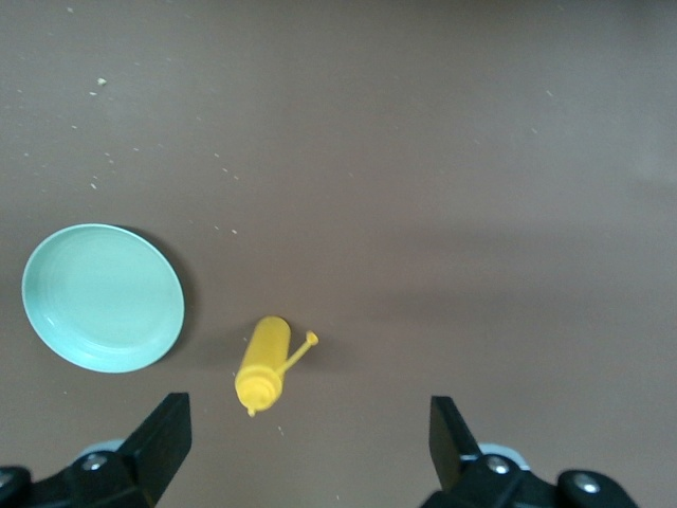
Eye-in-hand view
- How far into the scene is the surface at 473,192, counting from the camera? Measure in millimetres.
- about 520 millimetres
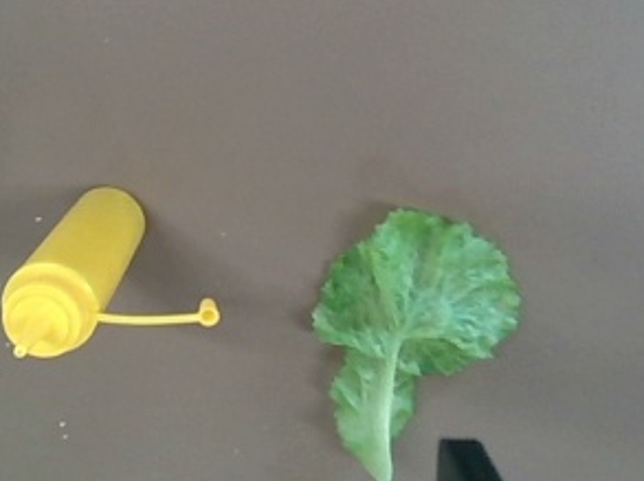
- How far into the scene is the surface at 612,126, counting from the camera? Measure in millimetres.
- about 514 millimetres
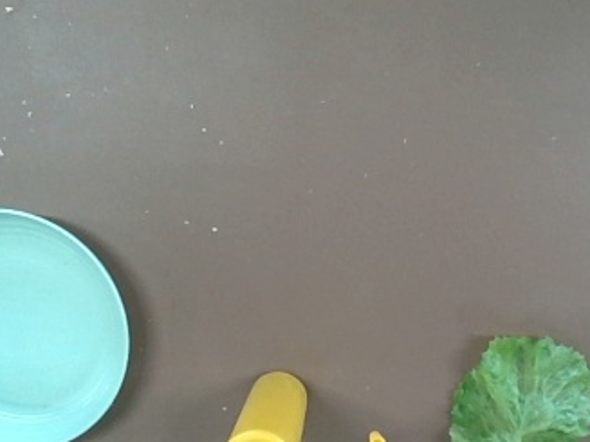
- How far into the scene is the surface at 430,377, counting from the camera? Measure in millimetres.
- about 552 millimetres
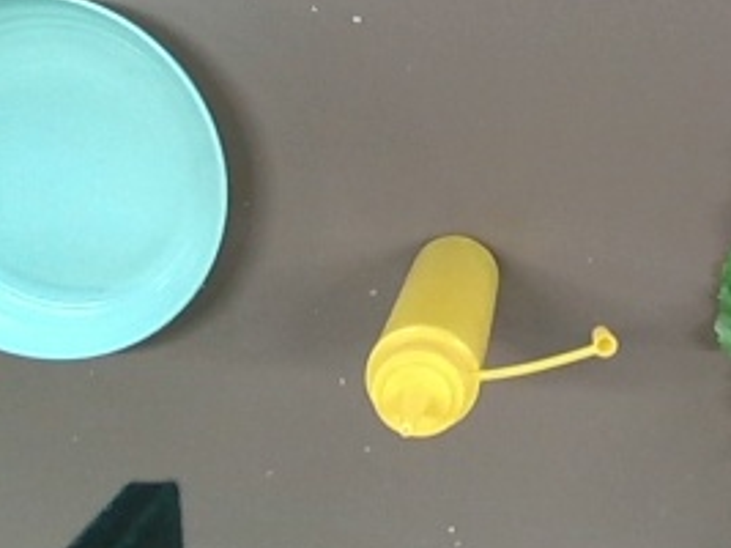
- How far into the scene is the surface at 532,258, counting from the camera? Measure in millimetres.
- about 570 millimetres
